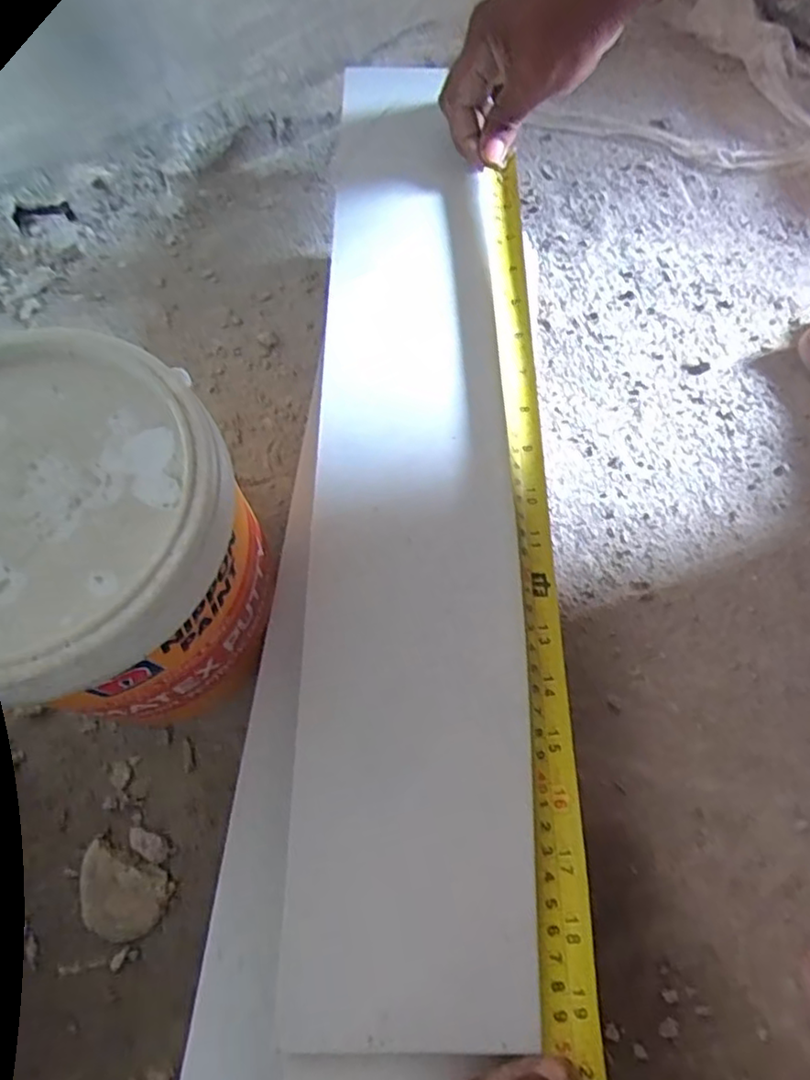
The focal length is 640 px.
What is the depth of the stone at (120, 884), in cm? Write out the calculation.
Edges: (79, 870), (164, 914)
True size ≈ 5.0 cm
Apparent size = √((164 - 79)² + (914 - 870)²) = 96 px
Depth = focal length × true size / apparent size = 640 × 5.0 / 96 = 33.3 cm
